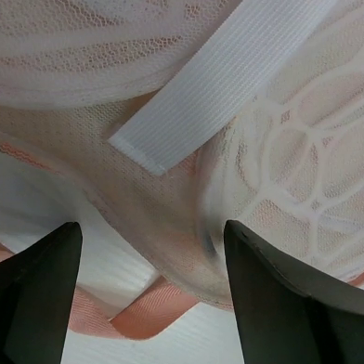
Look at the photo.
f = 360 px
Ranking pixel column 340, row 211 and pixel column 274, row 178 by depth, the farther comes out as pixel column 340, row 211.
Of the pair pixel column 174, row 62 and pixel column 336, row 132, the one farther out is pixel column 336, row 132.
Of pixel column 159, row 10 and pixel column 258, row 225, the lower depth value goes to pixel column 159, row 10.
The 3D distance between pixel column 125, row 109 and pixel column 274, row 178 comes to 7.6 cm.
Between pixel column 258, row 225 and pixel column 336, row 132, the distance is 5.3 cm.
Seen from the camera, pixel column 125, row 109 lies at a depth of 12.2 cm.
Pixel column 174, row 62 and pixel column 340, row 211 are 12.1 cm apart.
